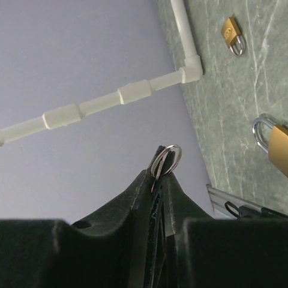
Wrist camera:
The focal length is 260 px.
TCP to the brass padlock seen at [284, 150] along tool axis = 13.9 cm
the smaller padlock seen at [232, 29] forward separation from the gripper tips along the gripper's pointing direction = 30.3 cm
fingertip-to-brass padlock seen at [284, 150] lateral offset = right: 16.5 cm
